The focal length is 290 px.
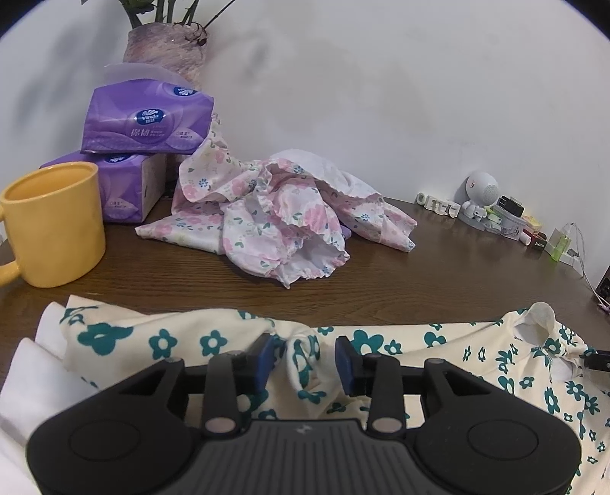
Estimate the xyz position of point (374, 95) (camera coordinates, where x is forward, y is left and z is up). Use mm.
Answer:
(447, -131, 342)

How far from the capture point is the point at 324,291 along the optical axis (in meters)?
0.242

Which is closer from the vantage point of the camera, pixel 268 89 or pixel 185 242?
pixel 185 242

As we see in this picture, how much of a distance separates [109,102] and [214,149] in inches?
4.88

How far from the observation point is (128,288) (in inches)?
7.35

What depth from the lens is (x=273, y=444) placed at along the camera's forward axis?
54mm

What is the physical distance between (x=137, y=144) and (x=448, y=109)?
59.1 centimetres

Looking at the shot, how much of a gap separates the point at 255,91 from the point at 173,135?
9.83 inches

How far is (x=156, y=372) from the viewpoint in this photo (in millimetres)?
84

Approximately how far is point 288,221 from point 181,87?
0.633 feet

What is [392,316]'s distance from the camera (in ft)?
0.764

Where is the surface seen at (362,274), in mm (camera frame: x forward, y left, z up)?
(277, -57, 1)

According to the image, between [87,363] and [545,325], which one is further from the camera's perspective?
[545,325]

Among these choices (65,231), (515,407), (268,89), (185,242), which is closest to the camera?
(515,407)

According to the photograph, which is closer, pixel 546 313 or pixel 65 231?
pixel 65 231

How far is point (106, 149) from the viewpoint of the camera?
203 mm

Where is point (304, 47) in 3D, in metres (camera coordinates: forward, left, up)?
(0.373, 0.001, 0.395)

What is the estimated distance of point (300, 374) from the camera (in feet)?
0.446

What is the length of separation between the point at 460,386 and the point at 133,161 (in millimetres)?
298

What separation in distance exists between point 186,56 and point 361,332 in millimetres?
391

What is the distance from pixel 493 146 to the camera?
0.545 meters

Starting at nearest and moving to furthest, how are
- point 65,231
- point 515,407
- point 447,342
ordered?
point 515,407 → point 65,231 → point 447,342

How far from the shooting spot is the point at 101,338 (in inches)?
4.20
